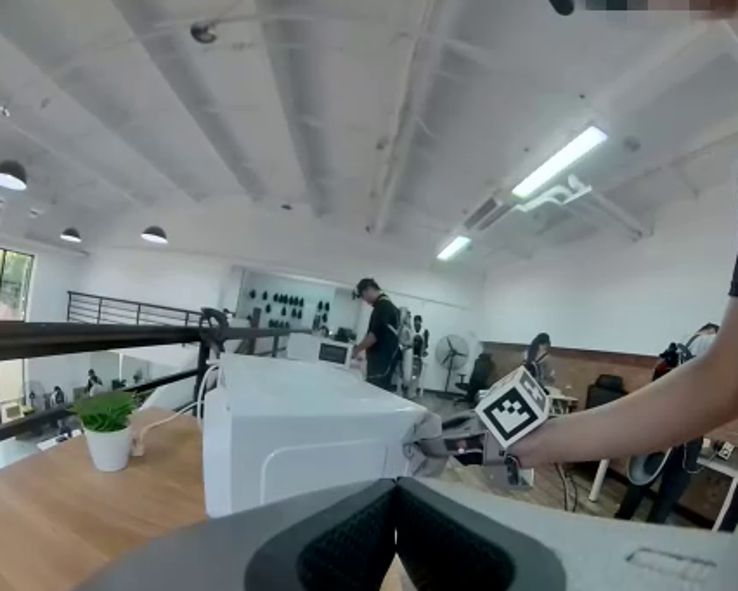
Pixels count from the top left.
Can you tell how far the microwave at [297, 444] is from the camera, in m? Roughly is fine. 0.28m.
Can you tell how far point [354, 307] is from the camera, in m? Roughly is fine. 5.40m.
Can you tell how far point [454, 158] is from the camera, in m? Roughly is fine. 3.19m.
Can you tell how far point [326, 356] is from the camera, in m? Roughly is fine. 2.42m.
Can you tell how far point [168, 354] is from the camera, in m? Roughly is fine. 4.18m.
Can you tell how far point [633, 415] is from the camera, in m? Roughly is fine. 0.20m.
